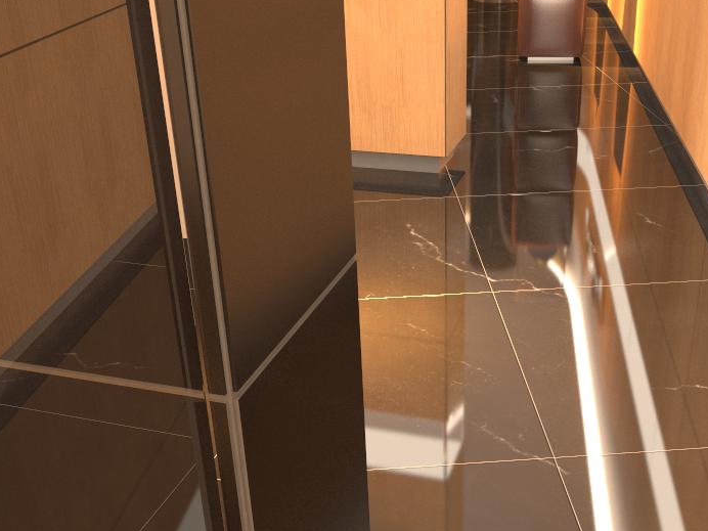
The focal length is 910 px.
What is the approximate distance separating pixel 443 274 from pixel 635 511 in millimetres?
1432

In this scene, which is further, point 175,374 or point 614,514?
point 614,514

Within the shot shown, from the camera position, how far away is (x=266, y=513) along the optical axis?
1.12 meters

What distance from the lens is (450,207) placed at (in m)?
4.08

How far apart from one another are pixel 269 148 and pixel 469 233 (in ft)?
9.27

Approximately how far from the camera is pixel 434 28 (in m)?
4.17

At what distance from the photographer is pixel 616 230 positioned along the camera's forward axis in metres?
3.75

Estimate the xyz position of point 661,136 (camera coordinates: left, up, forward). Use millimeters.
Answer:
(-1686, 708, 4913)

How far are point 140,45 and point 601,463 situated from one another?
6.20 feet

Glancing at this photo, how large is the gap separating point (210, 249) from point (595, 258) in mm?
2800

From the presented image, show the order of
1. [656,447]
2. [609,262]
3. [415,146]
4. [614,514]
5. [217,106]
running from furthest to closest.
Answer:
[415,146] > [609,262] > [656,447] > [614,514] > [217,106]

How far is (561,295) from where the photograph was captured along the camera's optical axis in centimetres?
324

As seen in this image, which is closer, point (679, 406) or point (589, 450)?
point (589, 450)

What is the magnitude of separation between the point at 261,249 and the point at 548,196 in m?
3.28

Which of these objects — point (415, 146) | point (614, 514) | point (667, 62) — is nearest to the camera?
point (614, 514)

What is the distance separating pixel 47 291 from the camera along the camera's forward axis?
65 centimetres

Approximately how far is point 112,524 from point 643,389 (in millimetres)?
2173

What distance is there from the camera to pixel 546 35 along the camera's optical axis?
260 inches

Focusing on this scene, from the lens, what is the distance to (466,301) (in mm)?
3229

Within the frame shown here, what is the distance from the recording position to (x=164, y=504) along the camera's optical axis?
878 millimetres

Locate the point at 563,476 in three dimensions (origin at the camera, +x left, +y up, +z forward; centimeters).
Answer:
(-54, -54, 230)

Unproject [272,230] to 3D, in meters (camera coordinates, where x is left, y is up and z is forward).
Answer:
(0.09, 0.04, 1.05)
